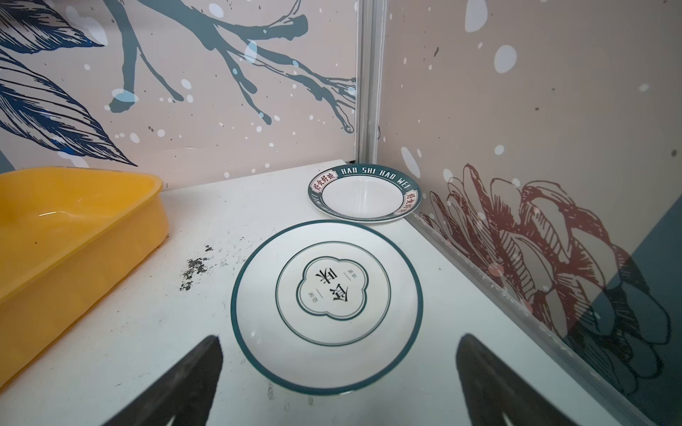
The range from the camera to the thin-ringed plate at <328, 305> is 23.9 centimetres.
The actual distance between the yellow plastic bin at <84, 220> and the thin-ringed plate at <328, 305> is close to 37.2 centimetres.
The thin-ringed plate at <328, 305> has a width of 18.7 centimetres.
